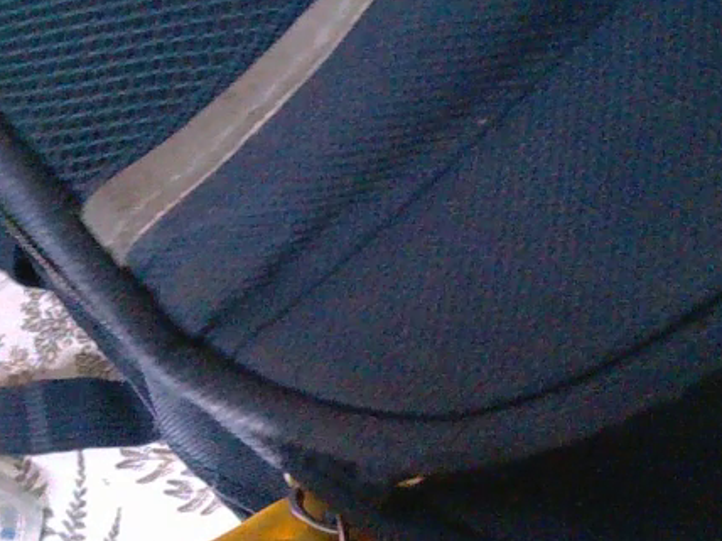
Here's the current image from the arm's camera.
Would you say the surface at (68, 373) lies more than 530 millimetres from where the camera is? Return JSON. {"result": false}
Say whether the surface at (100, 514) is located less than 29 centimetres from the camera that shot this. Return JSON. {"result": true}
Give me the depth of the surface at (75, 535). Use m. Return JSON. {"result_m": 0.214}
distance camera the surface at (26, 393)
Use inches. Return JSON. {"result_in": 8.4}
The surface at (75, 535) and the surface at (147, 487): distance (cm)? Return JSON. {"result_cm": 3.7}
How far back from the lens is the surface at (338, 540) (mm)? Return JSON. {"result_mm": 75}
